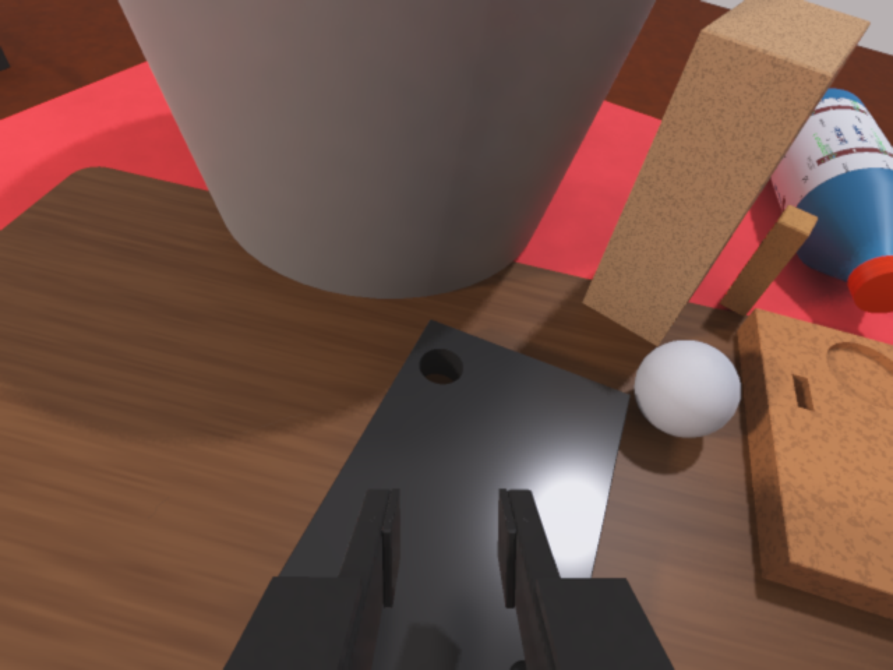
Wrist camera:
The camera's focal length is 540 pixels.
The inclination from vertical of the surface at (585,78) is 9°.
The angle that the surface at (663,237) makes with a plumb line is 0°.
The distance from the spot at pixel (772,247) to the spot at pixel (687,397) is 111 millimetres.
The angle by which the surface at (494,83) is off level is 81°.
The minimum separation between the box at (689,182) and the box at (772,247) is 14 millimetres.
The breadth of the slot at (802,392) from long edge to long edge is 7 millimetres.
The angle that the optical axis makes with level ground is 49°.
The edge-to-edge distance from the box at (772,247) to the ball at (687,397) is 72 millimetres.
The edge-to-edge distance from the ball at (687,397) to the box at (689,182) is 21 millimetres.
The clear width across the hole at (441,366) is 19 millimetres.
